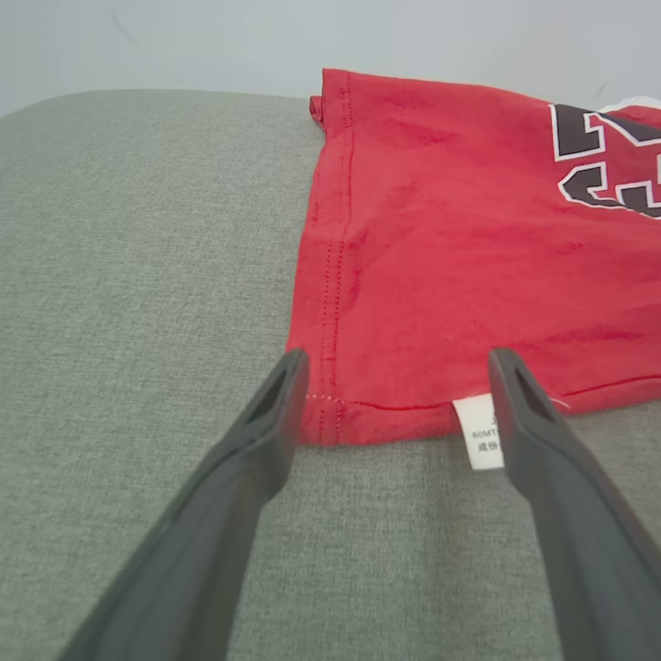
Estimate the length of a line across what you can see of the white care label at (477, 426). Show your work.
Actual span: about 2.5 cm
Endpoints: (471, 397), (487, 469)
Apparent span = sqrt((487 - 471)^2 + (469 - 397)^2) = 74 px
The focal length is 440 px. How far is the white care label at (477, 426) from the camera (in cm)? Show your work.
Depth = focal length * actual span / apparent span = 440 * 2.5 / 74 = 14.9 cm
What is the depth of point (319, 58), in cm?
52.4
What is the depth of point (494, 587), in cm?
13.0
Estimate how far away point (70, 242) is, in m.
0.204
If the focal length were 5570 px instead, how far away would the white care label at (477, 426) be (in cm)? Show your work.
Depth = focal length * actual span / apparent span = 5570 * 2.5 / 74 = 188.2 cm
